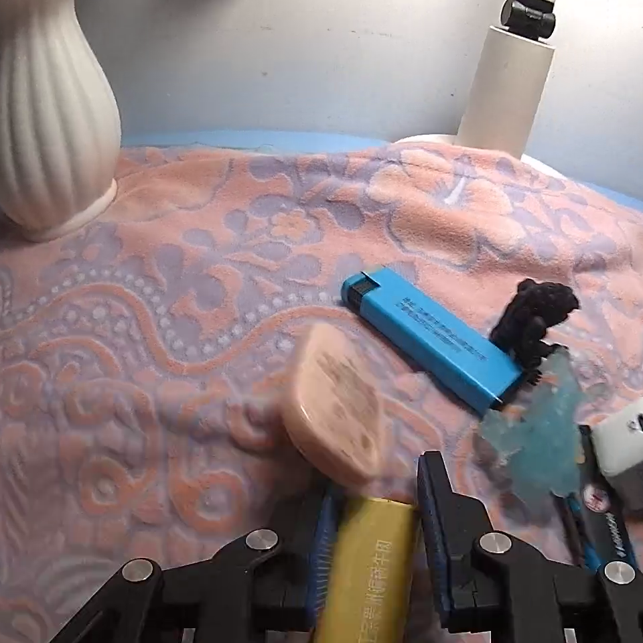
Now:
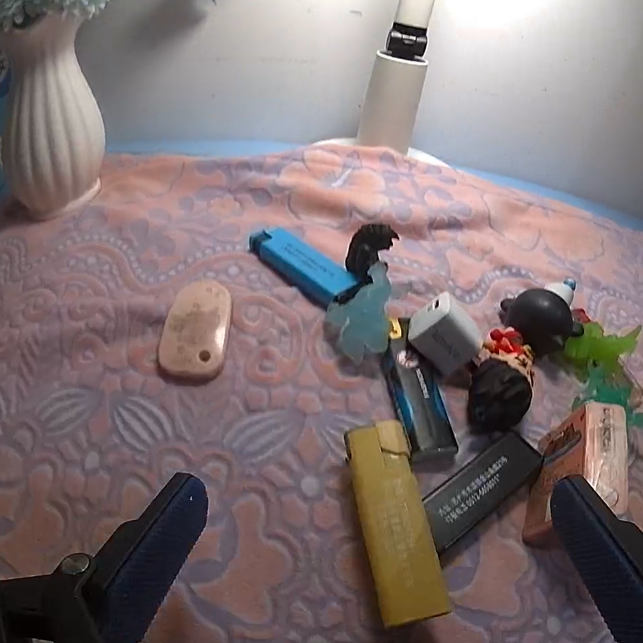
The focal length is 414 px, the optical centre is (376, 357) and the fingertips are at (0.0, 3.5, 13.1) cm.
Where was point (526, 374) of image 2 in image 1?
out of view
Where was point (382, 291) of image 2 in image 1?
[574, 399]
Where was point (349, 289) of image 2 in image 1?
[511, 386]
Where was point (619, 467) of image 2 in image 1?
out of view
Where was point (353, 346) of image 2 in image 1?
[531, 490]
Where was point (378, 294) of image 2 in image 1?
[570, 407]
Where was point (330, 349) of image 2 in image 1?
[486, 482]
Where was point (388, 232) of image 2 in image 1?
[568, 297]
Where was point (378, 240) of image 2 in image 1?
[557, 310]
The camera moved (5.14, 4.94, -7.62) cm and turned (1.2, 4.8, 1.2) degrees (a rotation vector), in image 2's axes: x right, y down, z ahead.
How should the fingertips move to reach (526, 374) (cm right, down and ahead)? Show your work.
Match in image 1: out of view, so can't triangulate
Estimated depth: about 19.2 cm
Right of the camera: about 7.3 cm
Down from the camera: about 0.8 cm
From the fingertips = (right, down, depth) - fingertips = (7.3, 0.8, 19.2) - (0.0, 3.5, 13.1) = (7.3, -2.7, 6.1) cm
If I closed now, would that point be between the fingertips? no
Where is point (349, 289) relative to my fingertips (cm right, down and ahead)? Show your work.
Match in image 1: (511, 386)
Lens distortion: small
Without the rotation = (511, 386) rotated by (-1.2, -4.8, -1.2) degrees = (474, 392)
Parallax in x = 474 - 349 = 125 px
Pixels from centre = 474 - 376 = 98 px
Depth = (focal length * move right - pixels from centre * move ahead) / parallax = (414 * 5.14 - 98 * (-7.62)) / 125 = (2127.96 - (-746.76)) / 125 = 2874.72 / 125 = 23.0 cm
Right of the camera = (x - centre x) * depth / focal length = (349 - 376) * 23.0 / 414 = -1.5 cm
Down from the camera = (y - centre y) * depth / focal length = (289 - 357) * 23.0 / 414 = -3.8 cm
From the fingertips = (right, down, depth) - fingertips = (-1.5, -3.8, 23.0) - (0.0, 3.5, 13.1) = (-1.5, -7.3, 9.9) cm
If I closed now, would that point be between the fingertips? no
